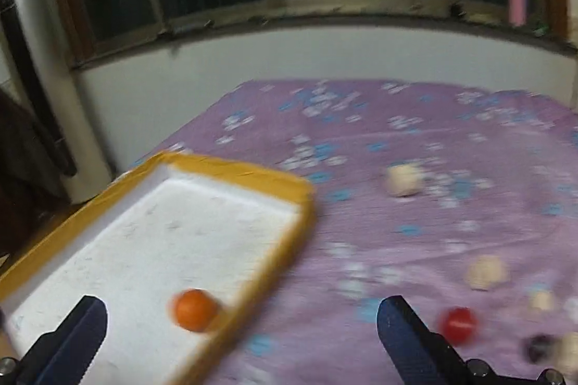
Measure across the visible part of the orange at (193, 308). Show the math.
Physical span ~ 3.3 cm
Edge pixels: (181, 327), (205, 291)
Span in the image = sqrt((205 - 181)**2 + (327 - 291)**2) = 43 px
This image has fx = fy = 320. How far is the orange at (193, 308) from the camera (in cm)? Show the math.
Depth = focal length * physical span / span in the image = 320 * 3.3 / 43 = 24.6 cm
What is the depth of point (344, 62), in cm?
115.7
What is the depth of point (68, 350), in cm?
7.9
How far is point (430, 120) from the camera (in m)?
0.440
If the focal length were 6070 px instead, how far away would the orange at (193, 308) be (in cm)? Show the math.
Depth = focal length * physical span / span in the image = 6070 * 3.3 / 43 = 465.8 cm
